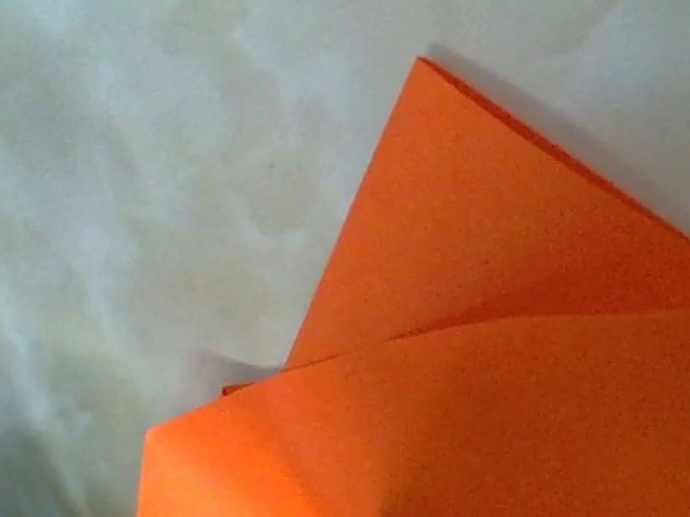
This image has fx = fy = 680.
(1) the camera and point (536, 346) more than 16 centimeters apart?
Solution: no
(2) What distance is the paper at (557, 403) from the camera at? Use a full sentence.
Solution: The paper at (557, 403) appears at a camera distance of 6.8 centimeters.
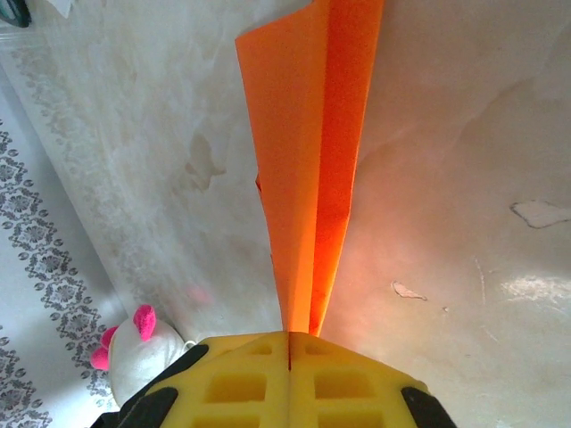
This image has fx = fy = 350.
(3) the camera and the folded orange paper at (308, 134) more than 9 centimeters apart?
Solution: yes
(4) What distance is point (231, 134) from the camera at? Use a full sentence.
Solution: Point (231, 134) appears at a camera distance of 16.4 centimeters.
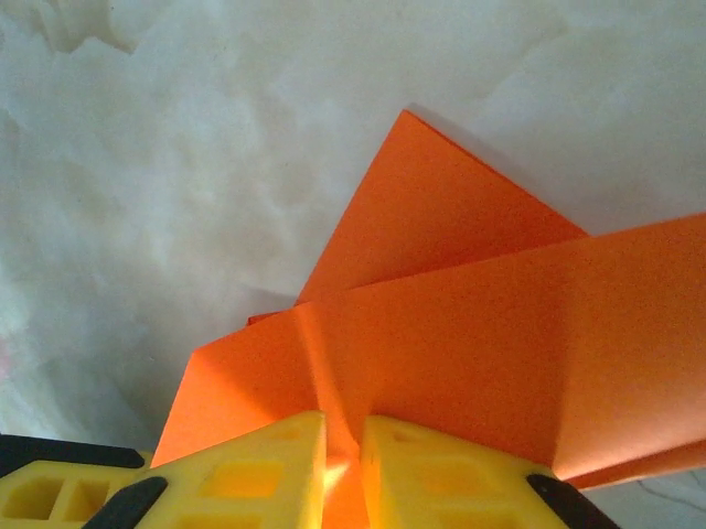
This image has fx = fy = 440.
(5) the camera and point (378, 153) more than 4 centimeters apart?
Solution: yes
(6) What distance is the paper at (463, 320) from the camera at? Use a full sentence.
Solution: The paper at (463, 320) appears at a camera distance of 6.9 centimeters.
